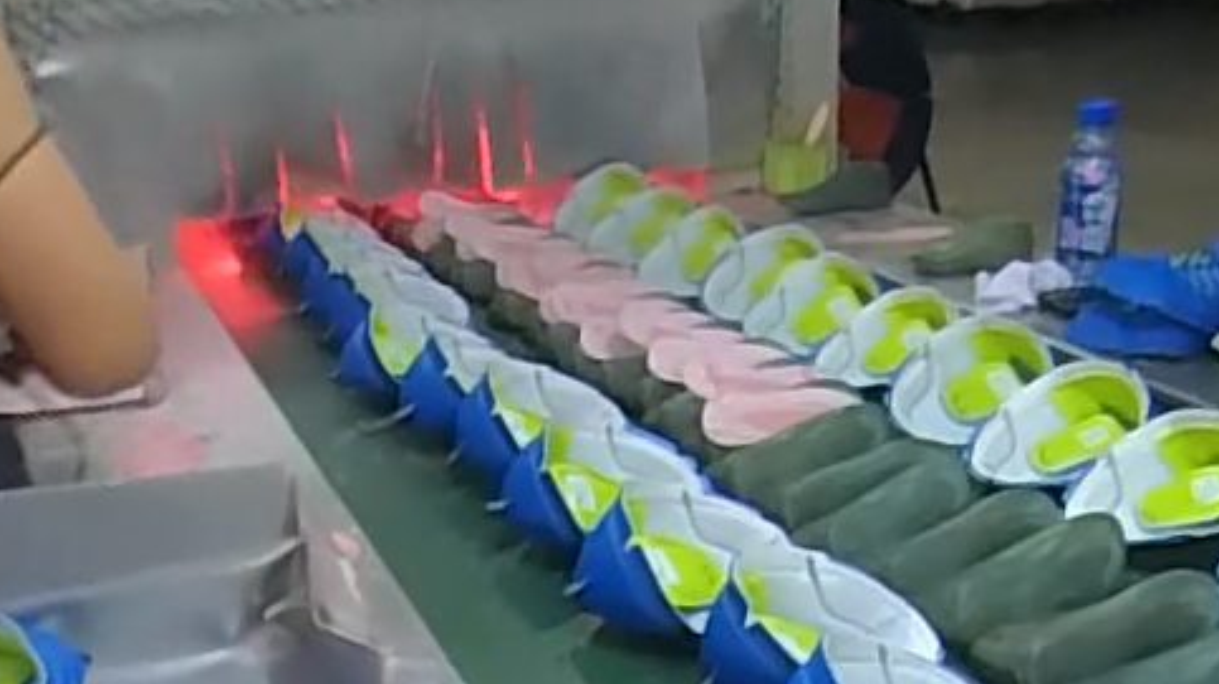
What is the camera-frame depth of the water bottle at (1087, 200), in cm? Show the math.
Edge pixels: (1099, 97), (1082, 279)
True span across the line of sight ≈ 21.6 cm
Span in the image = √((1099 - 1082)² + (279 - 97)²) = 183 px
Focal length ≈ 1470 px
Distance from the camera = focal length · true span / span in the image = 1470 · 21.6 / 183 = 173.5 cm
